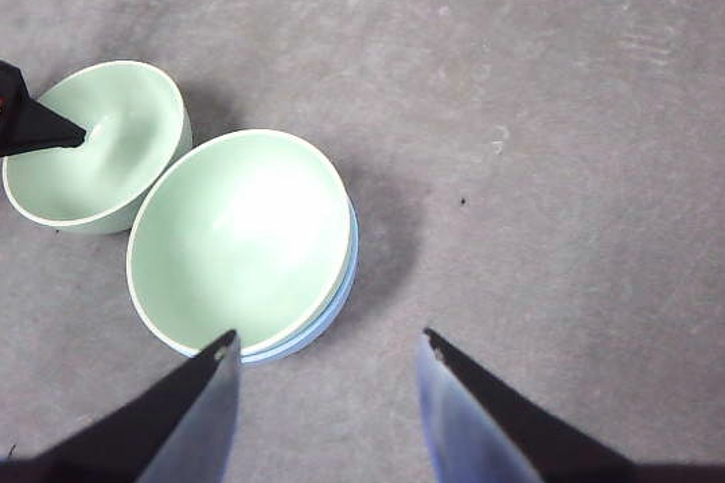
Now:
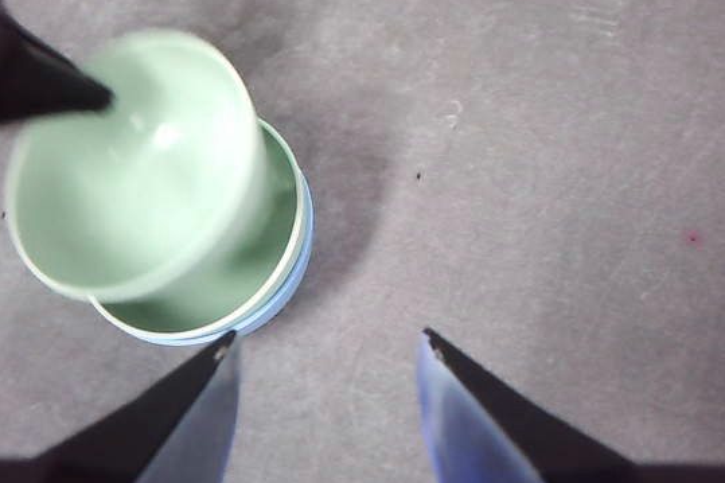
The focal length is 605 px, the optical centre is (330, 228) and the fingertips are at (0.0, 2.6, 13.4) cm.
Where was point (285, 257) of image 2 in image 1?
[330, 280]
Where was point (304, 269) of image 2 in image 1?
[348, 293]
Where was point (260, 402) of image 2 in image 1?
[300, 424]
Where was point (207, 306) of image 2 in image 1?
[257, 326]
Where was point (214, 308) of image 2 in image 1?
[262, 329]
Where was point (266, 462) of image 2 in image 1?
out of view
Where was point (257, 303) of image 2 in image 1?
[302, 325]
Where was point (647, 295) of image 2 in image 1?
[698, 330]
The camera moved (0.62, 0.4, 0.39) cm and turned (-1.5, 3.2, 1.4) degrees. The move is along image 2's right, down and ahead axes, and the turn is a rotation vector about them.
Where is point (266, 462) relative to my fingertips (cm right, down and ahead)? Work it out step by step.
Same point in image 1: out of view, so can't triangulate
Depth ~ 33.5 cm
Right of the camera = (x - centre x) * depth / focal length = (266 - 330) * 33.5 / 605 = -3.5 cm
Down from the camera = (y - centre y) * depth / focal length = (462 - 228) * 33.5 / 605 = 13.0 cm
Offset = (right, down, depth) - fingertips = (-3.5, 13.0, 33.5) - (0.0, 2.6, 13.4) = (-3.5, 10.4, 20.1) cm
Is that point where the fingertips would close? no
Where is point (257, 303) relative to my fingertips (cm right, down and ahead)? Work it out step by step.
Same point in image 1: (302, 325)
Lens distortion: small
Without the rotation = (302, 325) rotated by (1.5, -3.2, -1.4) degrees = (270, 310)
Disparity in x = 270 - 257 = 13 px
Pixels from centre = 270 - 330 = -60 px
Depth = (focal length * move right - pixels from centre * move ahead) / disparity = (605 * 0.62 - (-60) * 0.39) / 13 = (375.1 - (-23.4)) / 13 = 398.5 / 13 = 30.7 cm
Right of the camera = (x - centre x) * depth / focal length = (257 - 330) * 30.7 / 605 = -3.7 cm
Down from the camera = (y - centre y) * depth / focal length = (303 - 228) * 30.7 / 605 = 3.8 cm
Offset = (right, down, depth) - fingertips = (-3.7, 3.8, 30.7) - (0.0, 2.6, 13.4) = (-3.7, 1.2, 17.3) cm
Is that point where the fingertips would close? no
